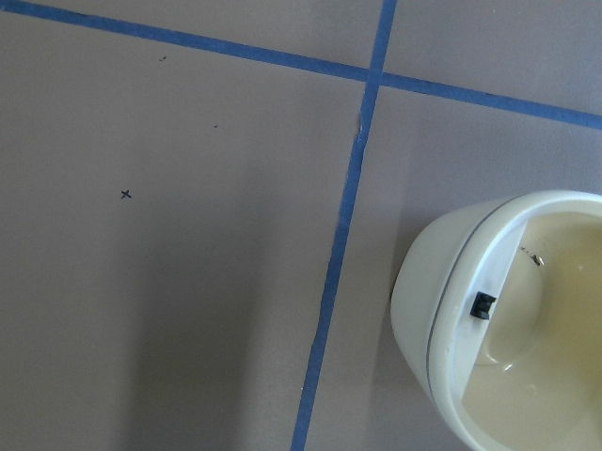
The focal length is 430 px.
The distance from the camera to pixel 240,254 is 33.2 centimeters.
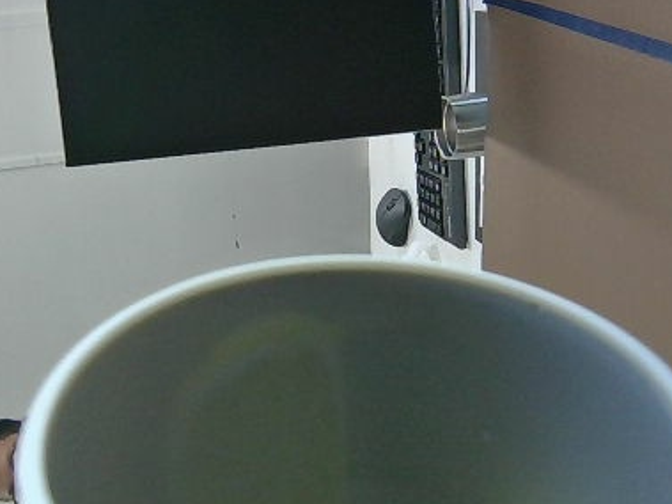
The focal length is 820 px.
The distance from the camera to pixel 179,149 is 64.5 centimeters.
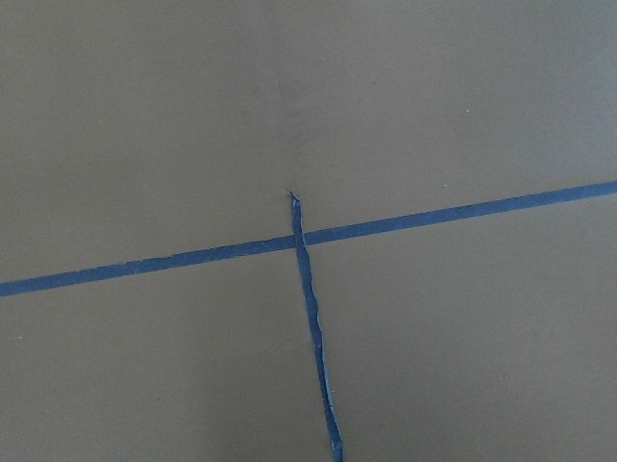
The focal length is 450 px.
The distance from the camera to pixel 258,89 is 34.0 centimeters.
